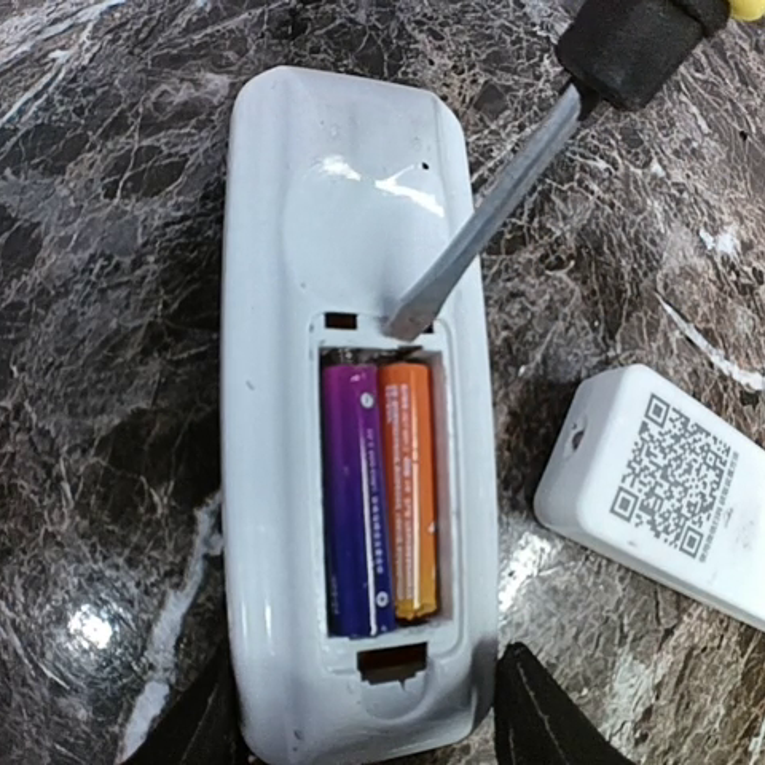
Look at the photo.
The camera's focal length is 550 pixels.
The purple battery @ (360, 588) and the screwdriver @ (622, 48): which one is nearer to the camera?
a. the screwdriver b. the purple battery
a
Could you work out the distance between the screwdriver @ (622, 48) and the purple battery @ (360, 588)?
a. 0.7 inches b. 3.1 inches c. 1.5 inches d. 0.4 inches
b
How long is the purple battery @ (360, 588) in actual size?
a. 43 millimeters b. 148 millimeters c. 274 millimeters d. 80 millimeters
a
